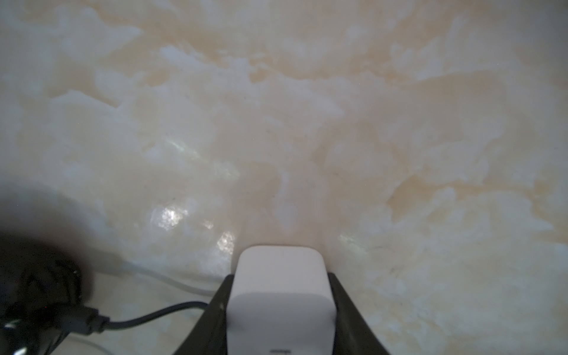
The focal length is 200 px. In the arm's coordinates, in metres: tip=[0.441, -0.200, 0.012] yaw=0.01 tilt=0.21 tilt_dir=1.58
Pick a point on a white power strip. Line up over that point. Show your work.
White power strip: at (281, 295)
Going straight down, the gripper lands at: (281, 285)
Gap right in the picture ~ 0.000 m
Gap up in the picture ~ 0.017 m, after correcting for the viewing angle (in raw pixels, the point is below the landing spot)
Picture right, in the arm's axes = (cos(yaw), sin(yaw)) = (cos(0.01), sin(0.01)) = (1.000, 0.010)
Picture up, in the arm's axes = (-sin(yaw), cos(yaw)) = (-0.010, 1.000)
Move = gap right * picture right + gap up * picture up = 0.000 * (1.000, 0.010) + 0.017 * (-0.010, 1.000) = (0.000, 0.017) m
New position = tip + move = (0.441, -0.200) + (0.000, 0.017) = (0.441, -0.183) m
Distance to move = sqrt(0.000**2 + 0.017**2) = 0.017 m
Lined up to begin with (within 0.02 m)? 0.017 < 0.02, so yes
